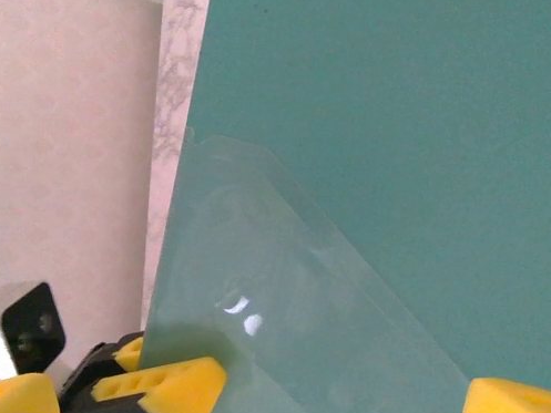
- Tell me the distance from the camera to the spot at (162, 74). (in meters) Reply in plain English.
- Approximately 0.665 m.
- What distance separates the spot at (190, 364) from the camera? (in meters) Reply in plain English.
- 0.204 m or so.
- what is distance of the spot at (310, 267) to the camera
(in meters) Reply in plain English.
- Looks like 0.208 m.
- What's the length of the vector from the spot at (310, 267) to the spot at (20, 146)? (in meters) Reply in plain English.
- Somewhere around 0.565 m.
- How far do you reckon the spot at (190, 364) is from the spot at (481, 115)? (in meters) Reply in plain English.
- ~0.171 m
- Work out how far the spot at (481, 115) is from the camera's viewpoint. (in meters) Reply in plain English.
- About 0.184 m from the camera.
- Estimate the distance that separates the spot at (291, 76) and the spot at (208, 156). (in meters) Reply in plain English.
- My estimate is 0.051 m.
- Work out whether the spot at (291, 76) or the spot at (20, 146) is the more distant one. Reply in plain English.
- I'd go with the spot at (20, 146).
